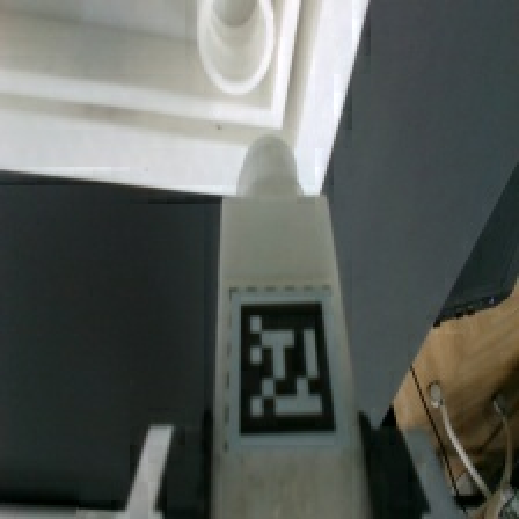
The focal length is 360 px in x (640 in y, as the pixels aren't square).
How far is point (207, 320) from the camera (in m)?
0.290
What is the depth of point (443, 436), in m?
1.859
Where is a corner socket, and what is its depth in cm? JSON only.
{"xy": [232, 35], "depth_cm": 17.2}
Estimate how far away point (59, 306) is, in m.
0.261
